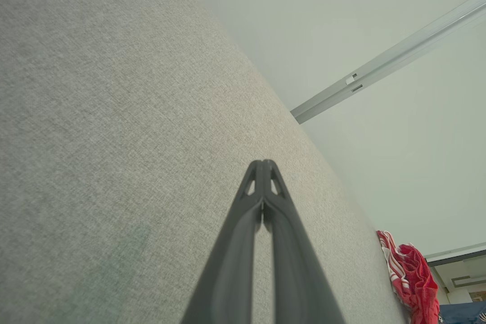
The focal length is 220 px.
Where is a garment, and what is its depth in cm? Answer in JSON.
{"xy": [414, 286], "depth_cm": 42.5}
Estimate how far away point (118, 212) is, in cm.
12.8
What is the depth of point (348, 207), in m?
0.446
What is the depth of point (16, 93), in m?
0.109
